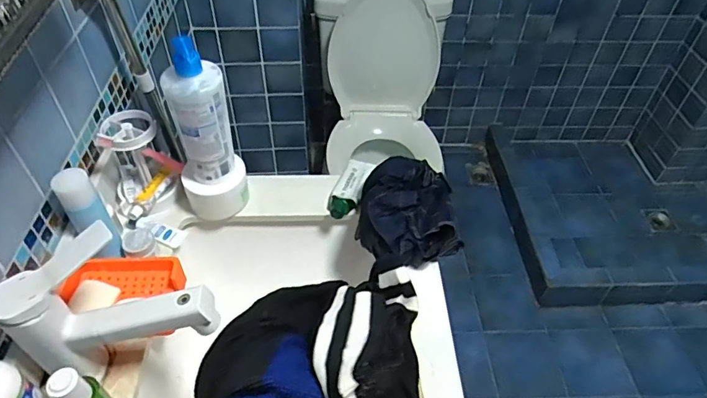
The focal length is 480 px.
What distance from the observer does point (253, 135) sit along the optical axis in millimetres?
1421

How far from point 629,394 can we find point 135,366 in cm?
135.7

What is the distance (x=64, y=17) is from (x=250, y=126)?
31.67 inches

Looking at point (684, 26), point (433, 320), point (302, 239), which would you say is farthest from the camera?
point (684, 26)

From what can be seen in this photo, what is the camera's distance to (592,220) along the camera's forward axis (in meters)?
1.796

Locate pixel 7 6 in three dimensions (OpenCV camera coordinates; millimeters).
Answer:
(-209, -116, 283)

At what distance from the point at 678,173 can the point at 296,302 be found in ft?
6.501

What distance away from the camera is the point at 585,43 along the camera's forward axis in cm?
171.7

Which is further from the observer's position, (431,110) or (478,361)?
(431,110)

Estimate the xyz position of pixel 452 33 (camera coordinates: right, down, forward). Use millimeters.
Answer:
(347, -582, 1668)

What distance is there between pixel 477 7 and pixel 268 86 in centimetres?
79.6

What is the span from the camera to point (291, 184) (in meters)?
0.759

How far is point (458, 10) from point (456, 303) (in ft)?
3.189

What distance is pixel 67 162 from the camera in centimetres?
61.8

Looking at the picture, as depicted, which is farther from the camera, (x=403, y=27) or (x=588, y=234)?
(x=588, y=234)

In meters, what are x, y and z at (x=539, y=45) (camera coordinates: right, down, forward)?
(0.675, -0.558, 1.726)

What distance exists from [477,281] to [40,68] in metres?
1.347

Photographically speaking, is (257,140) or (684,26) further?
(684,26)

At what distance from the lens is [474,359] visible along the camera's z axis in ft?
4.729

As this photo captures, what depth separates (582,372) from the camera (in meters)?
1.435

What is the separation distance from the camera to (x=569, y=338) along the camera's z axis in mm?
1499

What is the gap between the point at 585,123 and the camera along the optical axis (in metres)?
1.983

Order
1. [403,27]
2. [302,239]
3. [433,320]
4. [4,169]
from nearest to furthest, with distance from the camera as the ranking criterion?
1. [4,169]
2. [433,320]
3. [302,239]
4. [403,27]
